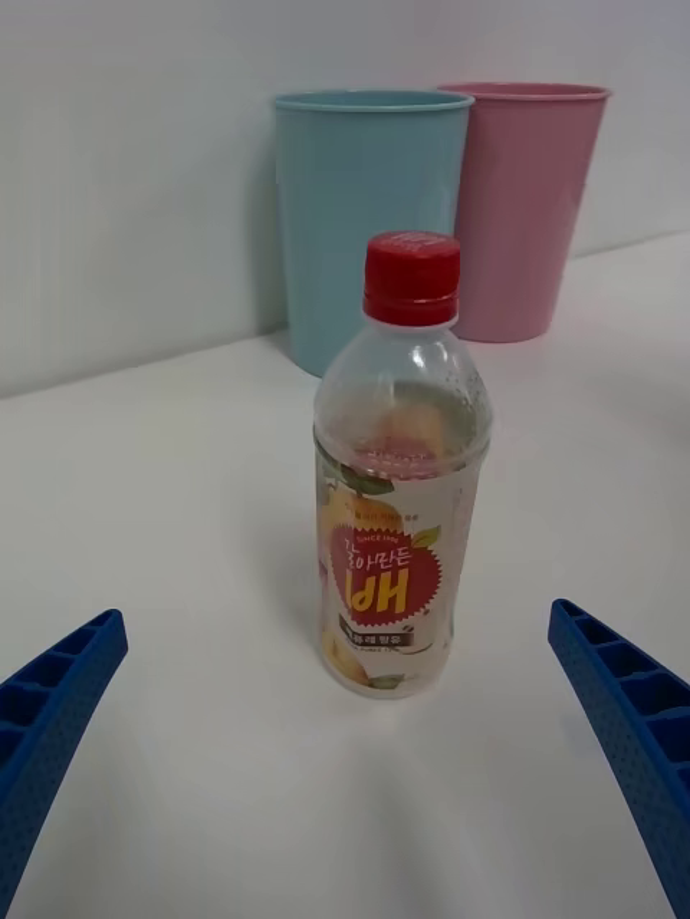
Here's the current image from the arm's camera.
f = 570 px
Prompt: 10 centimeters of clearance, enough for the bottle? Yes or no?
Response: Yes

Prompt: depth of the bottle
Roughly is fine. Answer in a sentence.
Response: It's about 19 centimeters away.

